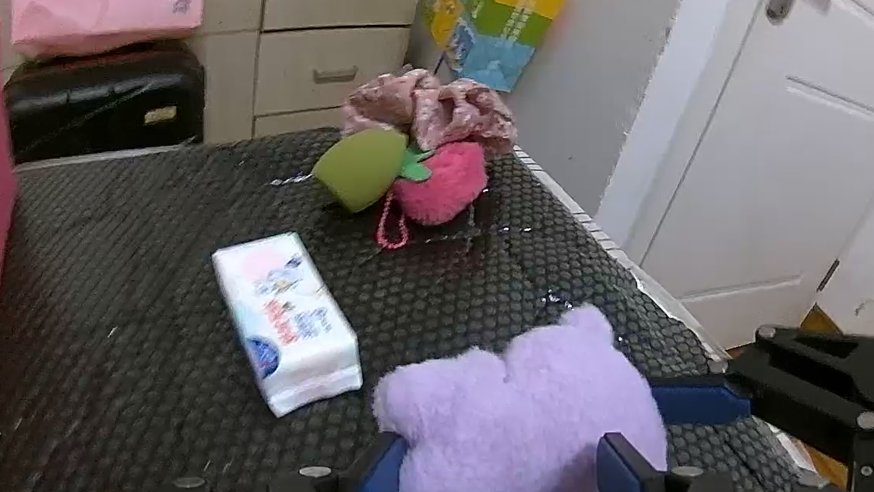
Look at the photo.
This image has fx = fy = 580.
For the hot-pink pompom at pixel x=457, y=167 to reach the location of the lilac plush at pixel x=500, y=434, what distances along the camera's left/right, up/down and forward/back are needed? Answer in centimetres.
Answer:
right: 2.3 cm; down: 11.4 cm; back: 16.4 cm
Is the hot-pink pompom narrower than a width of 8 cm? Write 1 for yes and 0 for no.
Answer:
1
